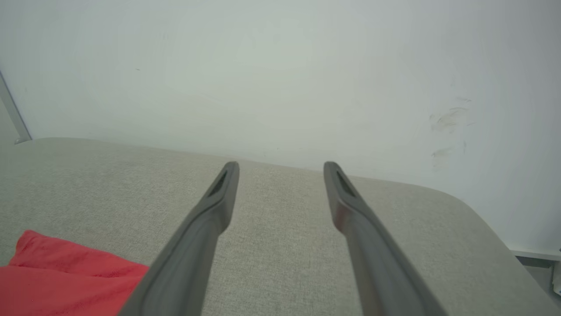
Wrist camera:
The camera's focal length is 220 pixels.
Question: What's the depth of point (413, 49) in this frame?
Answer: Approximately 46.8 centimetres

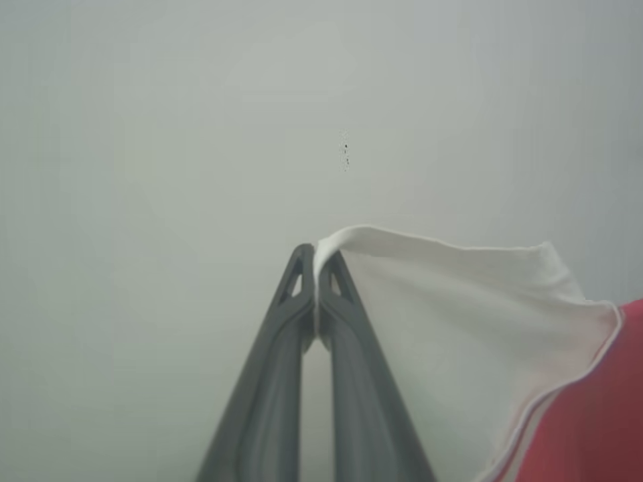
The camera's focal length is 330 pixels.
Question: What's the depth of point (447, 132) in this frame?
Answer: Approximately 61.1 centimetres

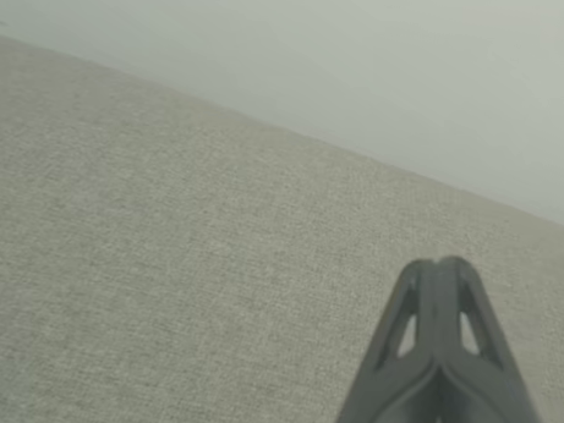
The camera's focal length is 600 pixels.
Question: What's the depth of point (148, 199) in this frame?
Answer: Approximately 34.4 centimetres

